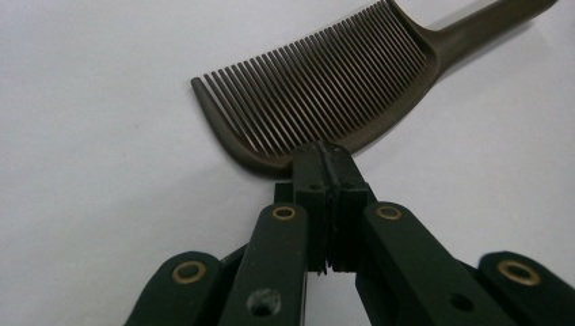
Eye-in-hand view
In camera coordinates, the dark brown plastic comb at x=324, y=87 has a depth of 12.3 cm.
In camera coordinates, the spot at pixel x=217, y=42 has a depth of 11.7 cm.
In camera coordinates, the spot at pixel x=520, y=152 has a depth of 15.4 cm.
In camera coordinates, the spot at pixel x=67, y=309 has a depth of 8.0 cm.
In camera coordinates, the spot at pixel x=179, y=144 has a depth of 10.1 cm.
